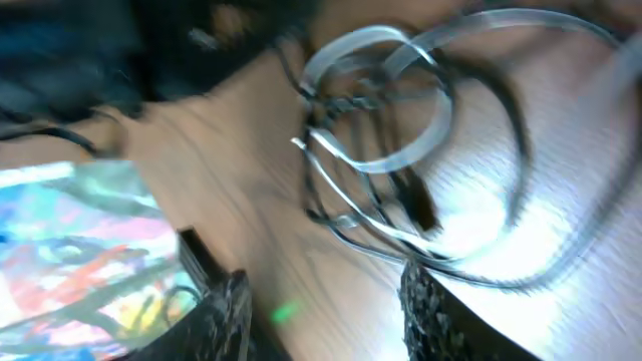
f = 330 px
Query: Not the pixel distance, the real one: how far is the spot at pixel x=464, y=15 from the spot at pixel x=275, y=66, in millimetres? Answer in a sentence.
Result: As the crow flies, the spot at pixel x=464, y=15 to the spot at pixel x=275, y=66 is 154 millimetres.
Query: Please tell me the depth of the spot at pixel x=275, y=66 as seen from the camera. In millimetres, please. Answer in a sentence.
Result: Measured from the camera, the spot at pixel x=275, y=66 is 266 millimetres away.
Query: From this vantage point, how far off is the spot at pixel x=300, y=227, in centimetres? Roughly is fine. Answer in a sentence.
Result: The z-distance from the camera to the spot at pixel x=300, y=227 is 29 centimetres.
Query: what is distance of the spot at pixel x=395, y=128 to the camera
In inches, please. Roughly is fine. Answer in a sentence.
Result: Looking through the camera, the spot at pixel x=395, y=128 is about 8 inches away.
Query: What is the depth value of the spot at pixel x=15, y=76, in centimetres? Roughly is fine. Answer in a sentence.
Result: In this image, the depth of the spot at pixel x=15, y=76 is roughly 13 centimetres.
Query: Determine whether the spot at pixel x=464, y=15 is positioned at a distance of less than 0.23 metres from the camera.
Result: Yes
